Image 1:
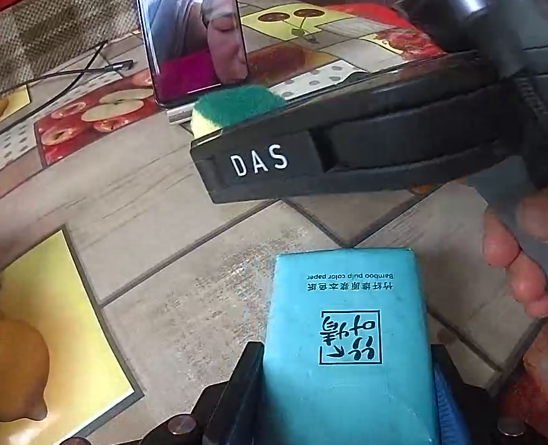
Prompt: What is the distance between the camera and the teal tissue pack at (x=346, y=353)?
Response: I'd estimate 100 mm.

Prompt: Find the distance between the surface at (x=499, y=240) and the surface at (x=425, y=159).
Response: Close to 60 mm.

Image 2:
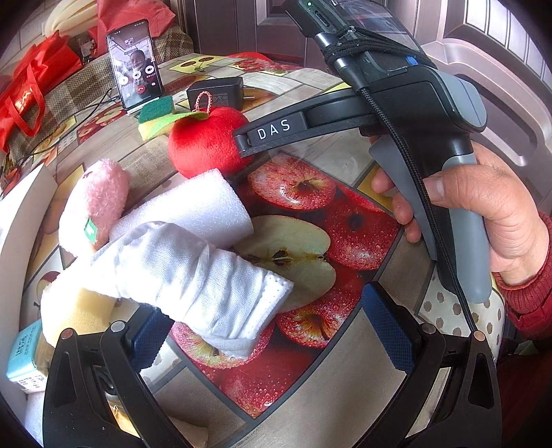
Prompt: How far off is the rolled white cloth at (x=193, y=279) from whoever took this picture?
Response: I'd estimate 71 mm.

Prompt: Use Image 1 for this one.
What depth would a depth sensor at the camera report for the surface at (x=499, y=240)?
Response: Roughly 103 mm from the viewpoint.

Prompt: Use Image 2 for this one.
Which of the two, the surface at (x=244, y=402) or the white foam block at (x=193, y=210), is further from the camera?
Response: The white foam block at (x=193, y=210) is further.

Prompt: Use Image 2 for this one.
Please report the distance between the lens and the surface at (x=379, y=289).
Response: About 94 mm from the camera.

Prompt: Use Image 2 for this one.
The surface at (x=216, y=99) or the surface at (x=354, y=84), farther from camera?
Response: The surface at (x=216, y=99).

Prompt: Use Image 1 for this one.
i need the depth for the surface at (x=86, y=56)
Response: Maybe 440 mm.

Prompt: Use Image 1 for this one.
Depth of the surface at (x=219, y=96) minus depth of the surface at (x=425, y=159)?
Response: It's 115 mm deeper.

